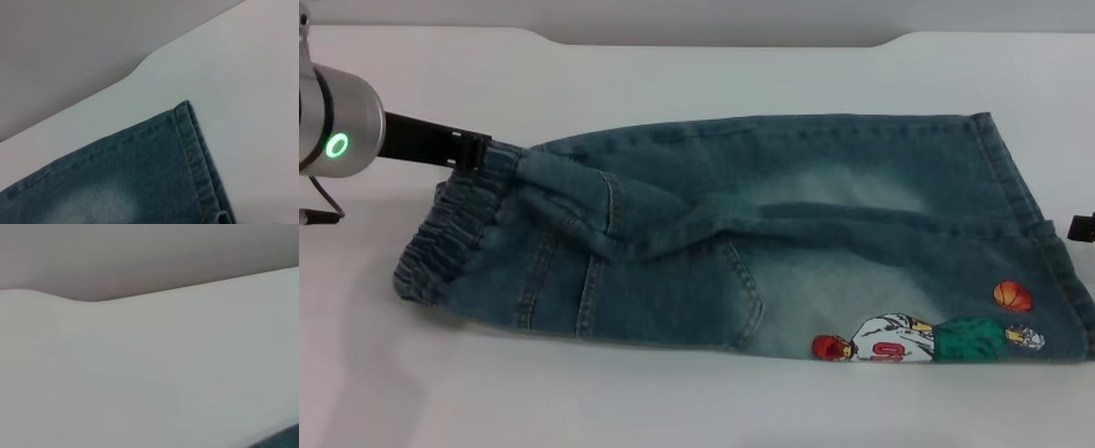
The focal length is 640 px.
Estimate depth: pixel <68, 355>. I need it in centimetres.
37.9
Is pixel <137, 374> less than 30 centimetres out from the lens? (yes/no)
no
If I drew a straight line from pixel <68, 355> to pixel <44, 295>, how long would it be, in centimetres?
5.2
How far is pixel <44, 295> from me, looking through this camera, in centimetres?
40.9
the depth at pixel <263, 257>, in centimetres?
46.6
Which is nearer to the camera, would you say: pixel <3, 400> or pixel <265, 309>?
pixel <3, 400>
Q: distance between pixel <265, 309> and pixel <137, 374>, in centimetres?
10.1
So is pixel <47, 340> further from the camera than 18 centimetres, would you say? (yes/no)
yes
